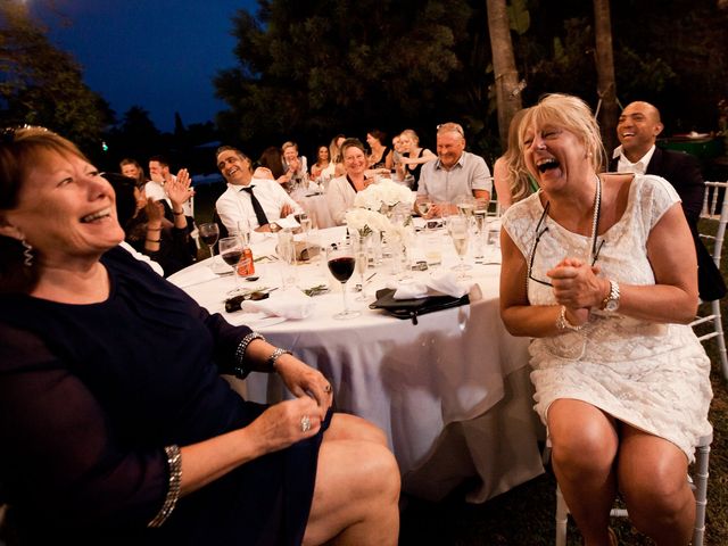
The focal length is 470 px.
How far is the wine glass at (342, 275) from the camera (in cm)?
190.1
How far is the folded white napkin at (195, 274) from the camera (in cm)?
279.3
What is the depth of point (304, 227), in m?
3.06
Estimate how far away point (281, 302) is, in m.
1.93
